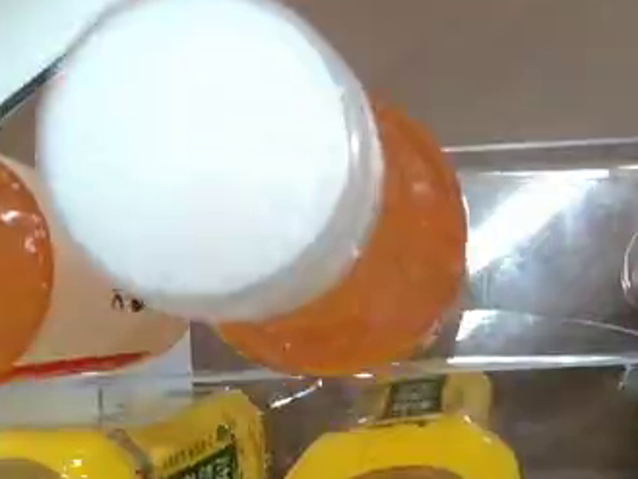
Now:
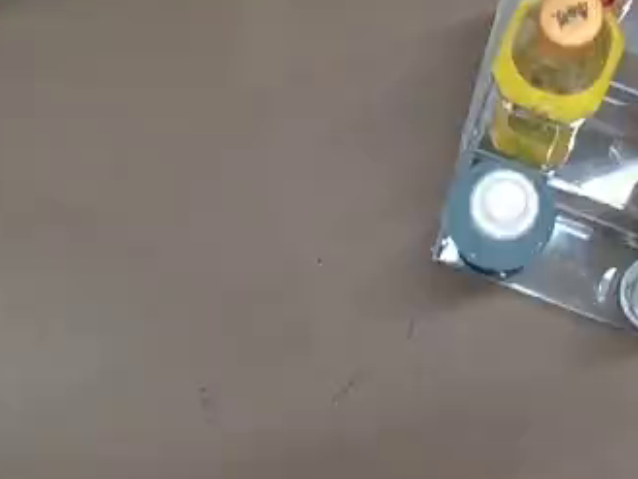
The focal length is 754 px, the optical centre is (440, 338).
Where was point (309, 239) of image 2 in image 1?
out of view
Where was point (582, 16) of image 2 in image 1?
out of view
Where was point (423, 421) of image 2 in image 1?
out of view
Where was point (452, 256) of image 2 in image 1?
out of view
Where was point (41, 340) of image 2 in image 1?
out of view
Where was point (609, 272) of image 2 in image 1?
out of view
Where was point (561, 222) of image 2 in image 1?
out of view
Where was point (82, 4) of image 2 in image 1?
out of view
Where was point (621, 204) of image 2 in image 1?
out of view
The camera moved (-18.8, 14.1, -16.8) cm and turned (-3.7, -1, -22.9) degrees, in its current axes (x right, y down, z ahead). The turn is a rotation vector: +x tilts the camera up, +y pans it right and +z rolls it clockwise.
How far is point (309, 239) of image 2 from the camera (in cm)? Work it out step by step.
Match in image 1: out of view, so can't triangulate
Depth by eye ≈ 66.0 cm
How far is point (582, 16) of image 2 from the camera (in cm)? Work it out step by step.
Match in image 1: out of view, so can't triangulate
Depth by eye ≈ 33.3 cm
